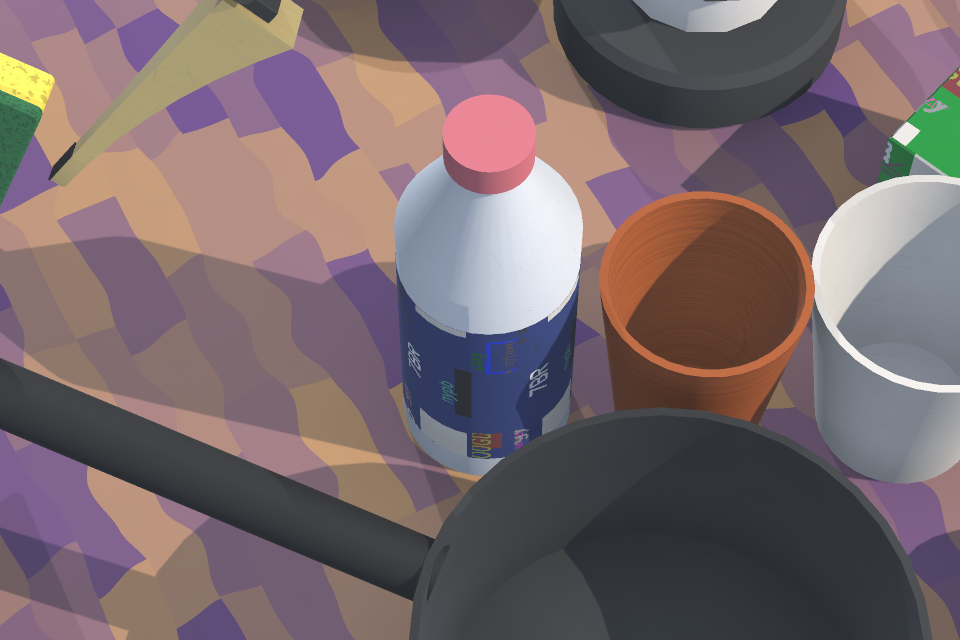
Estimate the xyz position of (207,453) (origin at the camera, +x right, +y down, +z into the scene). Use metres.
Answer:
(-0.090, 0.044, 0.799)

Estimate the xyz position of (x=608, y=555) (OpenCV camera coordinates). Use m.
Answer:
(0.048, 0.088, 0.895)

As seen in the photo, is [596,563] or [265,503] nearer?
[265,503]

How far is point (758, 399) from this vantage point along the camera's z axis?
0.853 m

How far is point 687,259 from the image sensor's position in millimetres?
880

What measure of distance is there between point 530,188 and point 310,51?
0.252m

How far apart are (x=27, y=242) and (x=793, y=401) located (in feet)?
1.021

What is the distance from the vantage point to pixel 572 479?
850 mm

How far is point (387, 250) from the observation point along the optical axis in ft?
3.164

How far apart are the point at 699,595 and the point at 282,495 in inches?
6.99

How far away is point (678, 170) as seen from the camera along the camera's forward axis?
984 millimetres

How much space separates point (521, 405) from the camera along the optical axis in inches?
34.24

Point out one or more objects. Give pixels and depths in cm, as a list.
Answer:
- cup [703, 305]: 90.3 cm

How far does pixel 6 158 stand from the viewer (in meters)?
0.858

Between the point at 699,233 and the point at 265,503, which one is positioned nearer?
the point at 265,503

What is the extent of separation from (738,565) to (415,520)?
4.80 inches

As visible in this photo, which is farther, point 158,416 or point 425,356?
point 158,416

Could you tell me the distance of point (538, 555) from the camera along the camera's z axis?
0.890 metres
